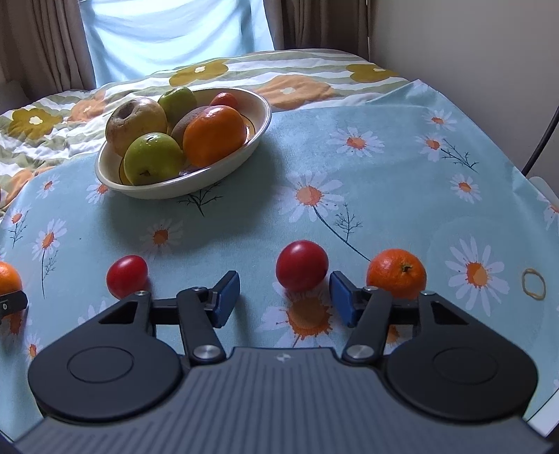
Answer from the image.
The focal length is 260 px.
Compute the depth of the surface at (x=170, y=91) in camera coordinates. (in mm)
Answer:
277 mm
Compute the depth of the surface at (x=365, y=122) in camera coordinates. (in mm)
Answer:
298 mm
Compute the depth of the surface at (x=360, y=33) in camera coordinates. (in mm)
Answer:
1134 mm
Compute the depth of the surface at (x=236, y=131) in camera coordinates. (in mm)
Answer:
208 mm
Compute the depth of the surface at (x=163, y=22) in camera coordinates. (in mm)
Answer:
1079 mm
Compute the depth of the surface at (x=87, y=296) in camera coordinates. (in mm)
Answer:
162 mm
